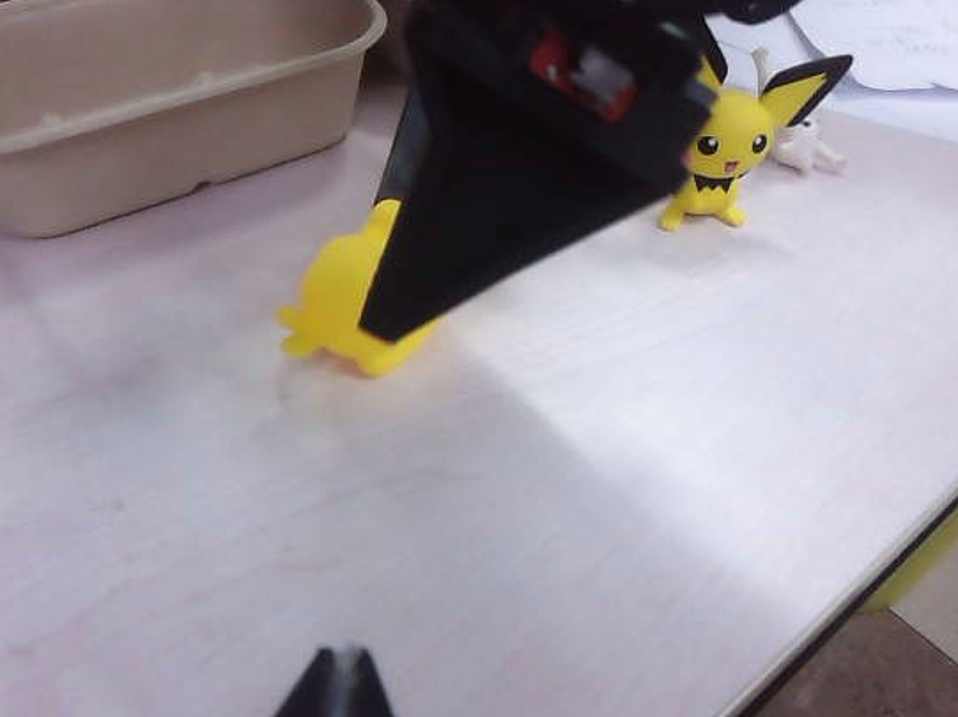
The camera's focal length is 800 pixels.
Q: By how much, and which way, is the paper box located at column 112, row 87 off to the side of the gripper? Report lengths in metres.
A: Left by 0.129 m.
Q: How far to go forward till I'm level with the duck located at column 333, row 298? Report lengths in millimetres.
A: About 143 mm.
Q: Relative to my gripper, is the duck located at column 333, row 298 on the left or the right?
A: Left.
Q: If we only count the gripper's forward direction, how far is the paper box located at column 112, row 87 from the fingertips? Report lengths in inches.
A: About 11.7 in.
